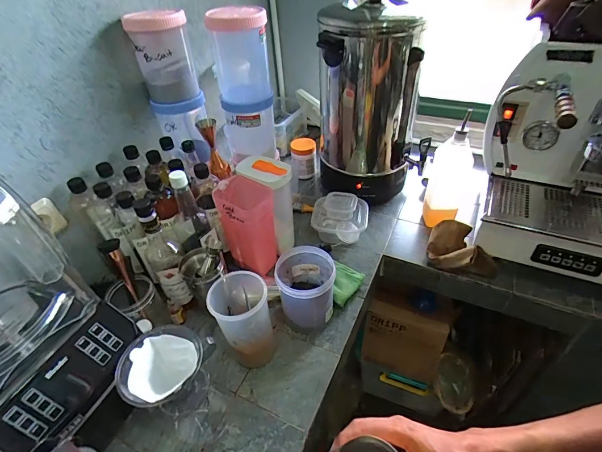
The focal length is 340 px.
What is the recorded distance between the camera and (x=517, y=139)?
76.8 cm

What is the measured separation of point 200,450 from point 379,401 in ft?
3.417

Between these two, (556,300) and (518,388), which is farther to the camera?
(518,388)

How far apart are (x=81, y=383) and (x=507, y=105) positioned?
0.924 meters

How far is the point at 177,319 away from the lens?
73.0 centimetres

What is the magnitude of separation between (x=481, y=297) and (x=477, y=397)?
462 millimetres

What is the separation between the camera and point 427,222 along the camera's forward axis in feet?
3.021

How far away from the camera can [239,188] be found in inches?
29.94

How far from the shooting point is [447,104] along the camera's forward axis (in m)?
1.176

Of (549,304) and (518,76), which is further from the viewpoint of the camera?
(549,304)

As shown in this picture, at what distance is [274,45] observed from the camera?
121.9 centimetres

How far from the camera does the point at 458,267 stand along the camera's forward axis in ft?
2.559

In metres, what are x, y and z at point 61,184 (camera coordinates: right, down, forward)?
(-0.489, -0.085, 0.691)

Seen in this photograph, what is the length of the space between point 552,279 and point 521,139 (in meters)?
0.312

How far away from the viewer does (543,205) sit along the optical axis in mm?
765

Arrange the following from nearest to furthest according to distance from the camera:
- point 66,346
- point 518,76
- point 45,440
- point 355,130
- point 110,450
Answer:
1. point 45,440
2. point 66,346
3. point 110,450
4. point 518,76
5. point 355,130

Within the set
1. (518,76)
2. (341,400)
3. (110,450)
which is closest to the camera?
(110,450)

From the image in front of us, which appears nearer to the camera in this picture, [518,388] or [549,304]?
[549,304]

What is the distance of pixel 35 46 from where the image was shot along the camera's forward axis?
597mm

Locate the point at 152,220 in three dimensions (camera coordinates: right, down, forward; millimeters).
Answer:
(-273, -10, 622)

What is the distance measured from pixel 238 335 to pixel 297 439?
19.9 cm

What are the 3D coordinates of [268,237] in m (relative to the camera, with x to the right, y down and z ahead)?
(-0.074, 0.026, 0.785)

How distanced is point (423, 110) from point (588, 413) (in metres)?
1.042
